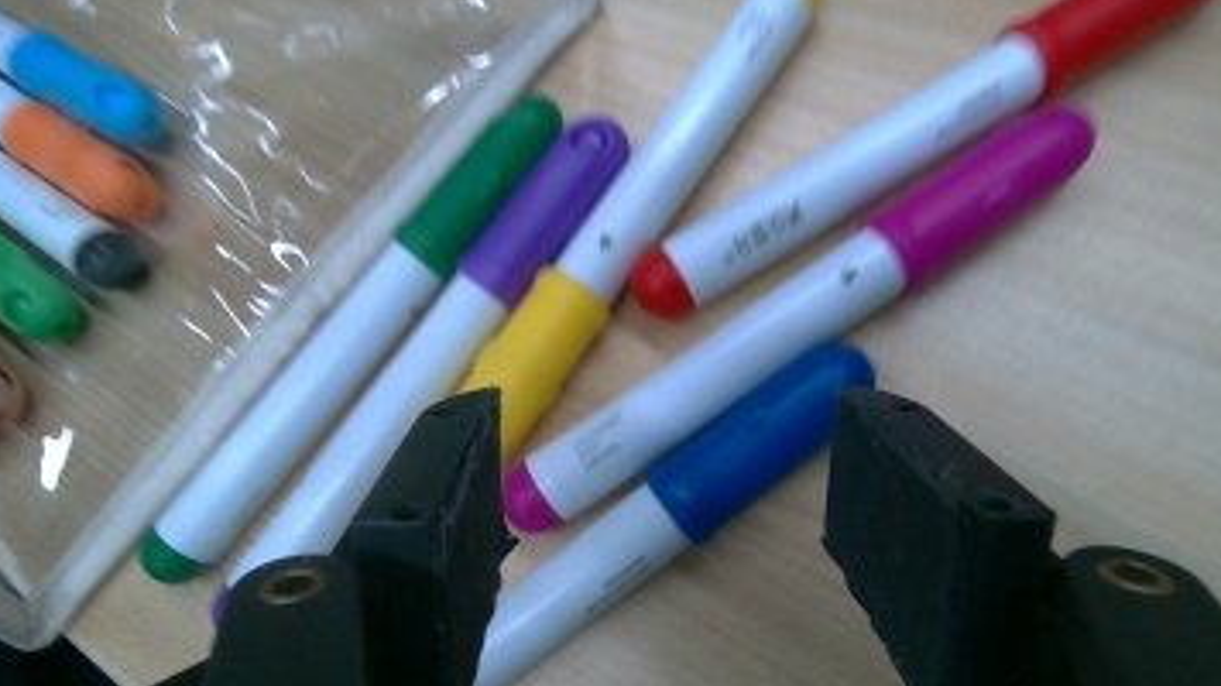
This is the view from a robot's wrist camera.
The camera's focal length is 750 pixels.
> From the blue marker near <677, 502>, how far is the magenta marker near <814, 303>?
46 millimeters
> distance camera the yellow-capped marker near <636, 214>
155 millimeters
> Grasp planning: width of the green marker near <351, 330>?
15 millimeters
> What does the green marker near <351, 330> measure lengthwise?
134 millimeters
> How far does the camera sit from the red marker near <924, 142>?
148 millimeters
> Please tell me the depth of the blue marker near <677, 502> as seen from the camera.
137 millimeters
